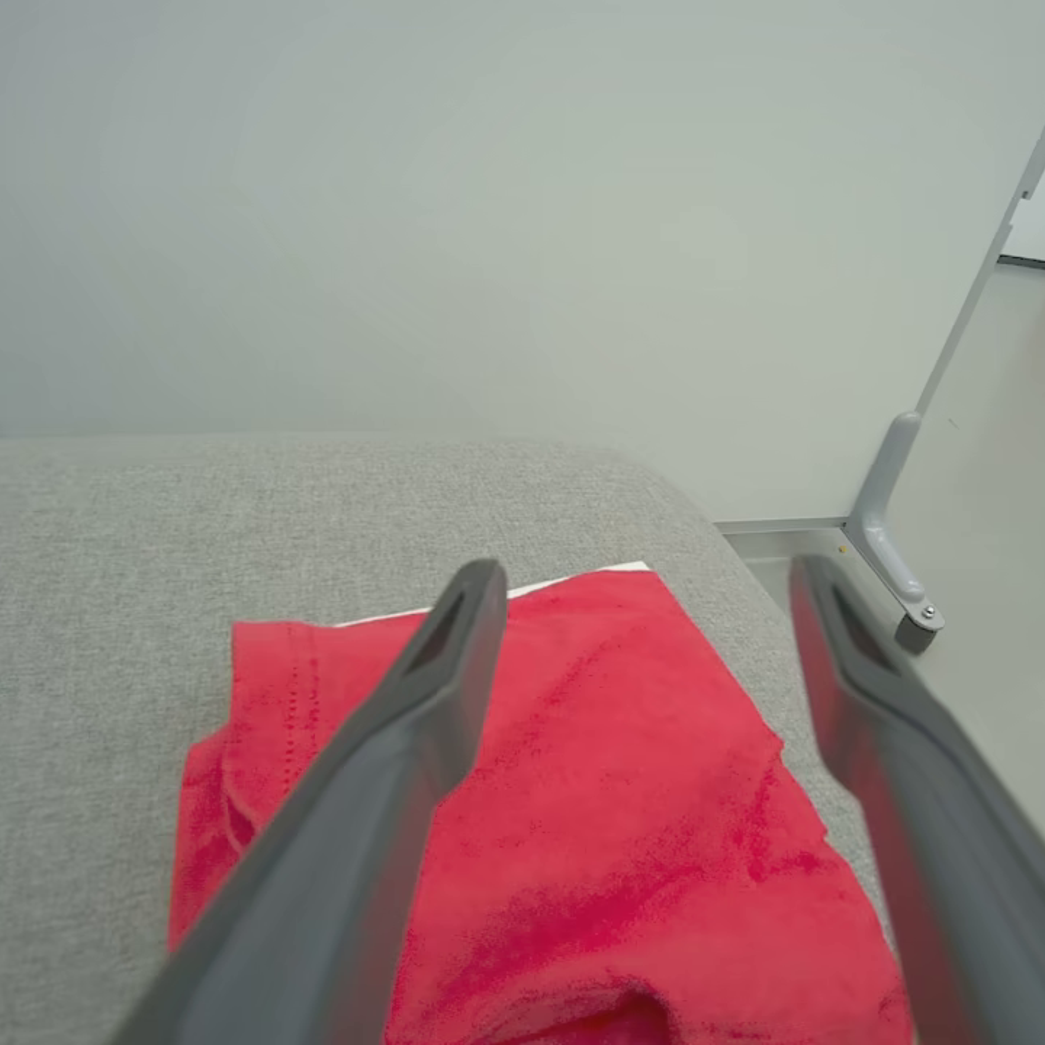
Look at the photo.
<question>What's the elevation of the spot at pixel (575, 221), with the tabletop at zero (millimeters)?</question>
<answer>around 74 mm</answer>
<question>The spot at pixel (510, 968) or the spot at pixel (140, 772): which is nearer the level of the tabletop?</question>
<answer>the spot at pixel (140, 772)</answer>
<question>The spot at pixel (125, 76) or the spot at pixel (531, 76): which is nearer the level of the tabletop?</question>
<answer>the spot at pixel (125, 76)</answer>
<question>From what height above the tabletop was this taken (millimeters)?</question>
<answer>around 192 mm</answer>
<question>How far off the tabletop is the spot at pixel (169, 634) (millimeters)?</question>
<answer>around 0 mm</answer>
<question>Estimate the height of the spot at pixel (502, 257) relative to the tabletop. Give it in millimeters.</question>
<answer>around 33 mm</answer>
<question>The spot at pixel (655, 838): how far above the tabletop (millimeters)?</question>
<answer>around 40 mm</answer>
